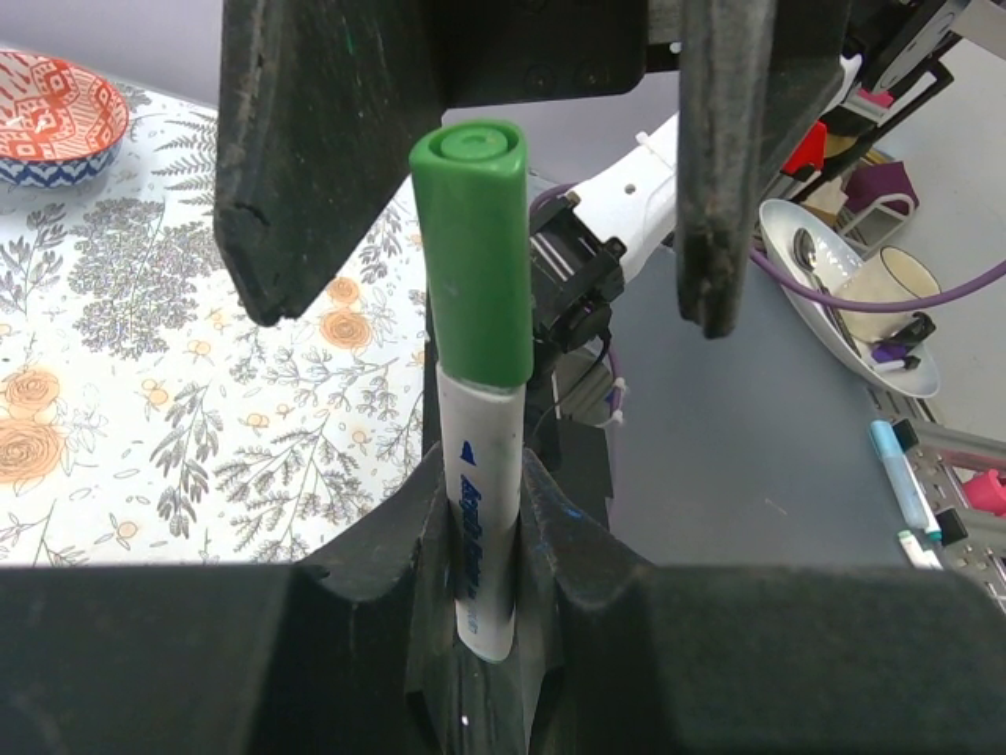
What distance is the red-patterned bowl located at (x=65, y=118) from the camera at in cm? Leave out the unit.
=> 46.1
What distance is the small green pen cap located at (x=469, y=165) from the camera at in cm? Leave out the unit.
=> 5.8
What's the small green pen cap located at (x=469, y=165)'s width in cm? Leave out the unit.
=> 1.1
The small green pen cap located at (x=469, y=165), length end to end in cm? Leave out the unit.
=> 3.0
